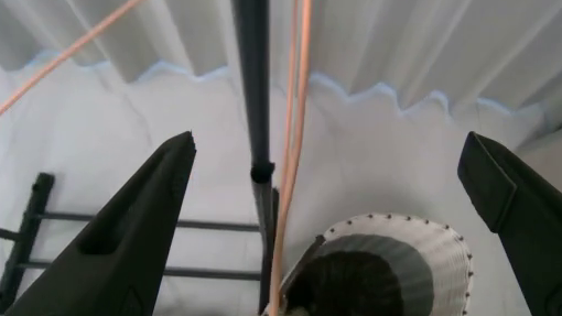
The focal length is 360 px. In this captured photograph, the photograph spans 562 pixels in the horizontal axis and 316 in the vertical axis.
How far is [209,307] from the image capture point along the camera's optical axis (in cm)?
104.3

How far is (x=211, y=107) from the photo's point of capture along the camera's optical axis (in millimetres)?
1281

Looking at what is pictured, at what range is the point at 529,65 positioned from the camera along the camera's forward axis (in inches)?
41.25

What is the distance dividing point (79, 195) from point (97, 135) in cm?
20.7

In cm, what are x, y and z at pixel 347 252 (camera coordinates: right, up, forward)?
(18.3, -25.7, 96.3)

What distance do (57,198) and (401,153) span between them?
113.6 centimetres

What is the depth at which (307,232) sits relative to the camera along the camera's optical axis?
3.714ft

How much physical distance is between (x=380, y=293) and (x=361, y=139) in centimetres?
52.2

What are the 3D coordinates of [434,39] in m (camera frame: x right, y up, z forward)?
(0.432, 0.334, 0.967)

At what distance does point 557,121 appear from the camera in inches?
48.90

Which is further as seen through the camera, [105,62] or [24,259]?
[105,62]

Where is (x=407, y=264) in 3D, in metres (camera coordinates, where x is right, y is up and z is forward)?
(0.314, -0.265, 0.868)

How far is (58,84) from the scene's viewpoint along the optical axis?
4.253 feet

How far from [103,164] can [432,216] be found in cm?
109.5

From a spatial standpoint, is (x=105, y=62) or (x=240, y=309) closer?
(x=240, y=309)

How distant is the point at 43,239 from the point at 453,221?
128.0cm

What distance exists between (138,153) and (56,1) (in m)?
0.50

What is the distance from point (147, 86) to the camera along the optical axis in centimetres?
130.1

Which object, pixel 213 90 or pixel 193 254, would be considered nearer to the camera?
pixel 193 254

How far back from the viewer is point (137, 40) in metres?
1.17

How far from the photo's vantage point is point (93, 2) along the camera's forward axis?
99.6cm
